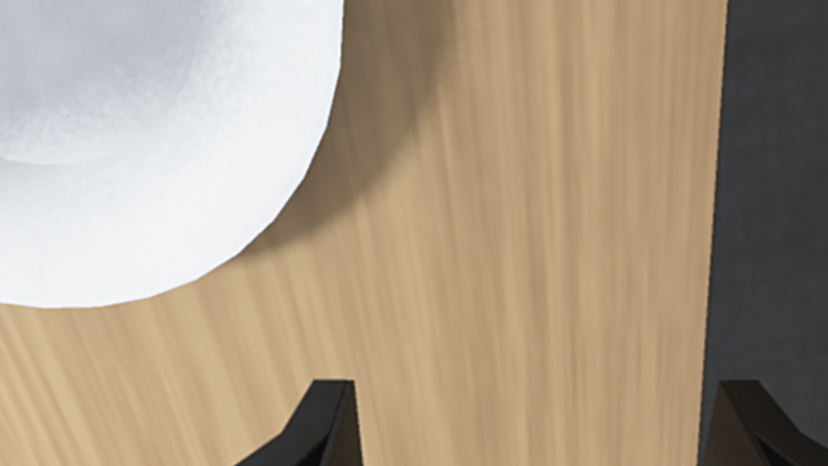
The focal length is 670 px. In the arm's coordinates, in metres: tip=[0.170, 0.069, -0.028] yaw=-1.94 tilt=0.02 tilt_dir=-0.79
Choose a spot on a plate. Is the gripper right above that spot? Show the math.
Plate: at (111, 118)
Spot straight below the gripper: (519, 282)
Error right in the image ≈ -0.104 m
Error up in the image ≈ 0.047 m
Image right, in the arm's axes = (cos(yaw), sin(yaw)) = (cos(-1.94), sin(-1.94)) = (-0.361, -0.933)
Image up, in the arm's axes = (-sin(yaw), cos(yaw)) = (0.933, -0.361)
Move = error right · image right + error up · image up = -0.104 · (-0.361, -0.933) + 0.047 · (0.933, -0.361) = (0.081, 0.080) m
Target = tip + move = (0.170, 0.069) + (0.081, 0.080) = (0.251, 0.149) m
Length of the move = √(0.081² + 0.080²) = 0.114 m
Lined up (within 0.02 m)? 0.114 ≥ 0.02, so no
